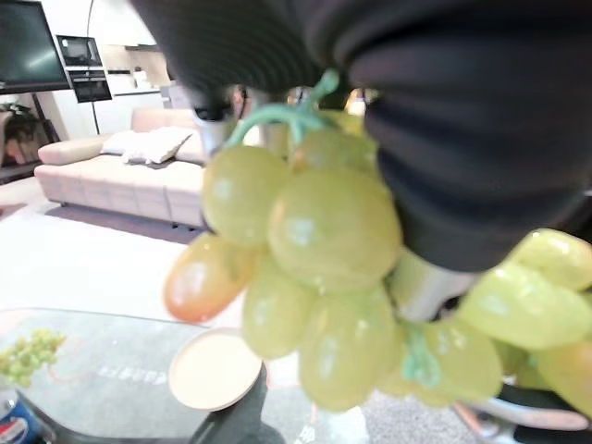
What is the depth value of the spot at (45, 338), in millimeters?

710 millimeters

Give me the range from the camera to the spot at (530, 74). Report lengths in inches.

1.8 inches

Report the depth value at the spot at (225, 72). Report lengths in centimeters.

7.3 centimeters

